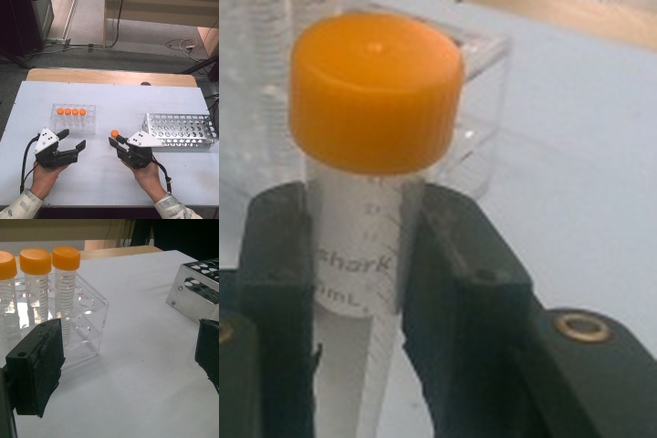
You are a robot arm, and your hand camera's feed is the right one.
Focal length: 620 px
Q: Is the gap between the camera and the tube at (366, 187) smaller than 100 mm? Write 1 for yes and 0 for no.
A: 1
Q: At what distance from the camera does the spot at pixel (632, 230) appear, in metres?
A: I'd say 0.281 m.
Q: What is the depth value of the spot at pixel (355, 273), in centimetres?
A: Roughly 8.2 cm from the viewpoint.
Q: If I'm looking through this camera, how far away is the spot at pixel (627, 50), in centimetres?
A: It's 40.5 cm away.
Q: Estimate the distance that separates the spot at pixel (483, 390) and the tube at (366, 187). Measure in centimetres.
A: My estimate is 3.1 cm.
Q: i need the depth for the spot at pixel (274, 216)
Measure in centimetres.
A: About 8.1 cm.
